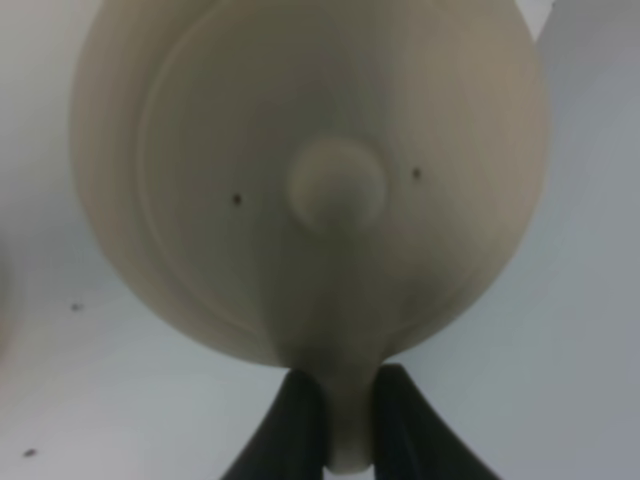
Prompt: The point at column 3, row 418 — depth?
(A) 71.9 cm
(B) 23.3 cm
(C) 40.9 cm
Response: B

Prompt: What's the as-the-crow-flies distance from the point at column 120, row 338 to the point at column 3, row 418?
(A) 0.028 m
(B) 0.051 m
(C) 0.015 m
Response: B

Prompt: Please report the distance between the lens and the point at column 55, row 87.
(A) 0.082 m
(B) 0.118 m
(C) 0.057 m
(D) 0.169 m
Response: D

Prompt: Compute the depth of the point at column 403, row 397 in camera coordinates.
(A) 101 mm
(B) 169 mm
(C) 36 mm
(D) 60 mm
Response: A

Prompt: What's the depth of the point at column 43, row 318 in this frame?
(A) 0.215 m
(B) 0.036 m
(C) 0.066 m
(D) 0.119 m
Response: A

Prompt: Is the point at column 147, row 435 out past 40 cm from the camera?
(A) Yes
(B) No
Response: B

